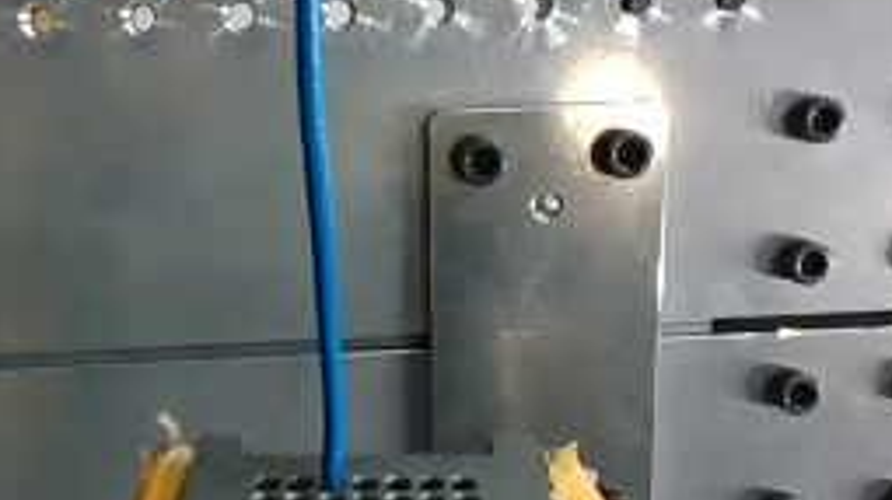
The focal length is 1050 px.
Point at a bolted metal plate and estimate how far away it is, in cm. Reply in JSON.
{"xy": [547, 236], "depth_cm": 22.2}
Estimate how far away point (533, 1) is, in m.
0.21
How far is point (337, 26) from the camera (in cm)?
21.3
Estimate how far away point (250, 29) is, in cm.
21.2
